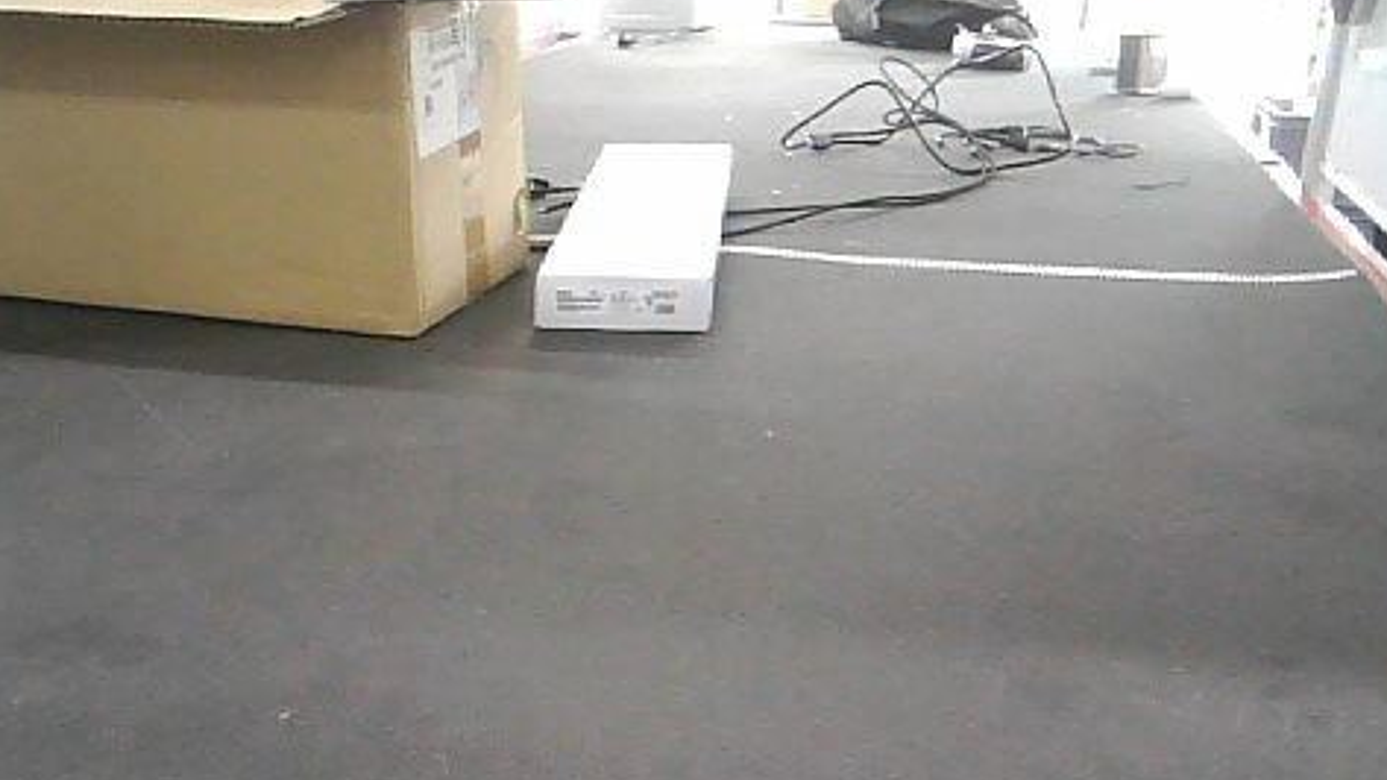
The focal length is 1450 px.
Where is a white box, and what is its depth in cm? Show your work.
Pixel: (628, 265)
Opposite edges: (558, 237), (719, 237)
Size in the image = 719 - 558 = 161 px
Real size ≈ 13.5 cm
Distance = focal length · real size / size in the image = 1450 · 13.5 / 161 = 121.6 cm
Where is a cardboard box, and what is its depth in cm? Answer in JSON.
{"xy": [256, 156], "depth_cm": 109.0}
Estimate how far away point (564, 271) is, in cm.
113.5
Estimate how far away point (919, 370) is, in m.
1.06
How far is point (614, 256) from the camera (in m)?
1.17
